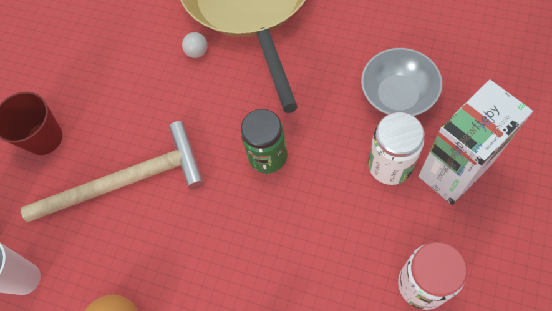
Of the cup at x=26, y=121 and the jar at x=395, y=147, which one is farther from the camera?
=> cup
Of the ball at x=194, y=45 and the spot at x=418, y=242, which one is farther from the camera?
=> ball at x=194, y=45
Of the spot at x=461, y=57 and the spot at x=439, y=162, which one is farther from the camera?
=> spot at x=461, y=57
does the camera sit more than 200 cm from the spot at x=293, y=125
Yes or no?
=> No
